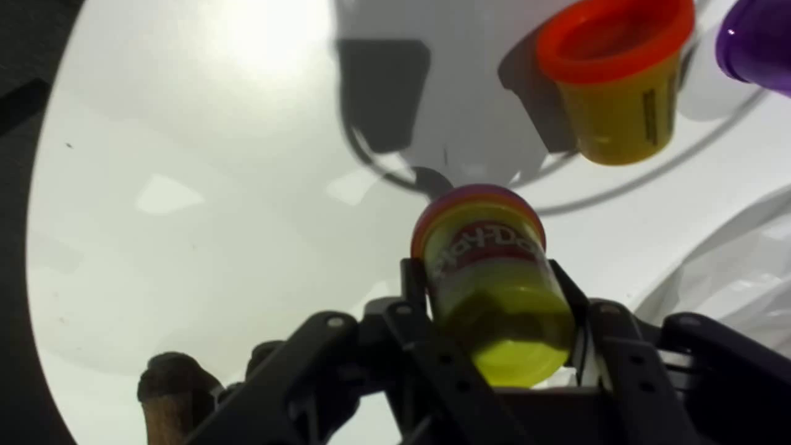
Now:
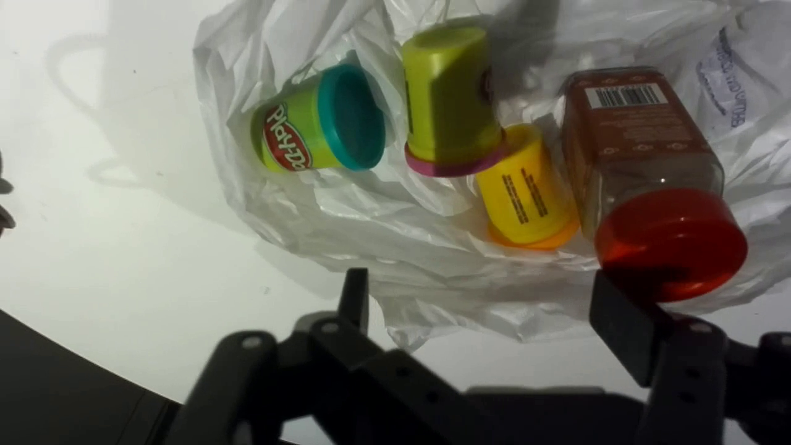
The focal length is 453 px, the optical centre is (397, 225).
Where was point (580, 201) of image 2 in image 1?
out of view
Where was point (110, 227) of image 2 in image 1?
out of view
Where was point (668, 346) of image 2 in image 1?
on the gripper
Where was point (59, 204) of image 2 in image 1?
out of view
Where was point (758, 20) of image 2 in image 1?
out of view
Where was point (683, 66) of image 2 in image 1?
out of view
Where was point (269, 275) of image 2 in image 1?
out of view
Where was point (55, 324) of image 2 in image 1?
out of view
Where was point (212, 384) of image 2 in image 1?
on the gripper
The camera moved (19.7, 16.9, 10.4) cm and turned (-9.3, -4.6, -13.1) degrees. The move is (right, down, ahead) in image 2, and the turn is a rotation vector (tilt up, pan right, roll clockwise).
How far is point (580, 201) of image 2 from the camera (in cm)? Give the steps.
Same point in image 1: out of view, so can't triangulate
Depth by eye ≈ 19.0 cm
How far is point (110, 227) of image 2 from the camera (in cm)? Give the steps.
Same point in image 1: out of view, so can't triangulate
Depth by eye ≈ 35.2 cm
